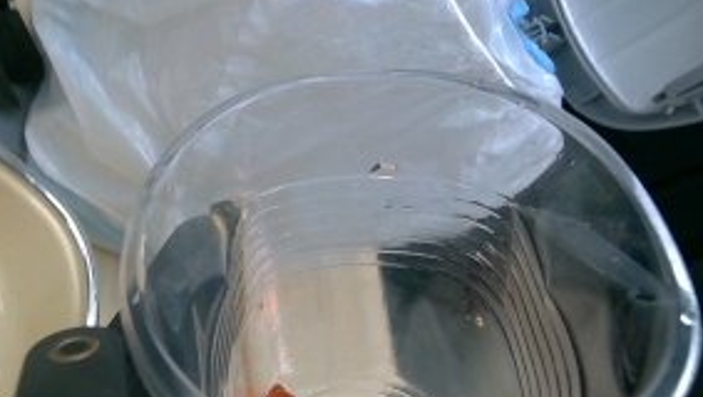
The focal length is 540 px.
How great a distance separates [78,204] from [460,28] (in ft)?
0.635

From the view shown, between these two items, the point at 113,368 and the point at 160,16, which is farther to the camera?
the point at 160,16

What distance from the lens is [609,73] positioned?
0.316m

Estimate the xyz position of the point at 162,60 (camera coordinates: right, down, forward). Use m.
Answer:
(-0.075, -0.054, 0.211)

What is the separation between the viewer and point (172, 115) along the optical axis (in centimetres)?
21.6

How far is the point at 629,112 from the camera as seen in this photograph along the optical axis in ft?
0.982

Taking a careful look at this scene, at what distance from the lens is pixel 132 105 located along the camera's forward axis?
0.730ft

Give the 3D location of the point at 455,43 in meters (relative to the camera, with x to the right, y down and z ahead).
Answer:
(0.035, -0.052, 0.184)

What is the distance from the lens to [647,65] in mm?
301

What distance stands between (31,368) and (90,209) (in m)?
0.210

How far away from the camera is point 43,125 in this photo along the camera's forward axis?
0.251 meters

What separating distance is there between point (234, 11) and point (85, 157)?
110 millimetres

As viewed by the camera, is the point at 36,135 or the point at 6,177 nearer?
the point at 6,177

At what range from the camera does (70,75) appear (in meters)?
0.221

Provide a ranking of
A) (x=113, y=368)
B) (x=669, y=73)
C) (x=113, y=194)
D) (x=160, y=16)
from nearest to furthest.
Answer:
(x=113, y=368) < (x=160, y=16) < (x=113, y=194) < (x=669, y=73)

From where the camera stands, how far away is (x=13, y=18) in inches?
10.47

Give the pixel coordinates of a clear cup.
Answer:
(411, 286)
